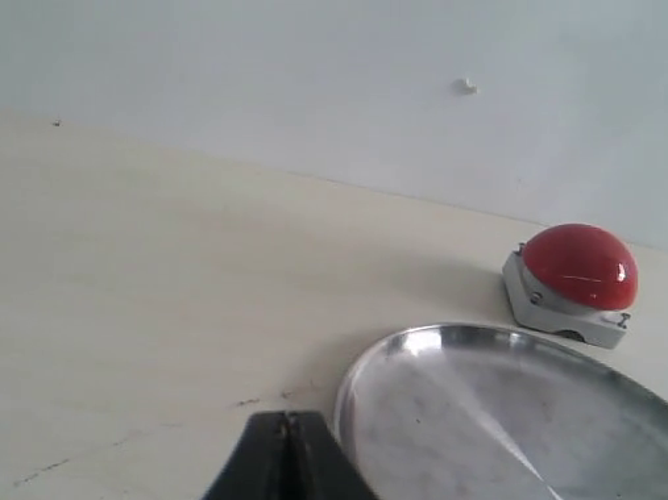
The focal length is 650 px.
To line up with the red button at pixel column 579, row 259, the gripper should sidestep right.
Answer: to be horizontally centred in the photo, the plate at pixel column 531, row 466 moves left.
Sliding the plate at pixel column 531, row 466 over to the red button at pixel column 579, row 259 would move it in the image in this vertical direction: up.
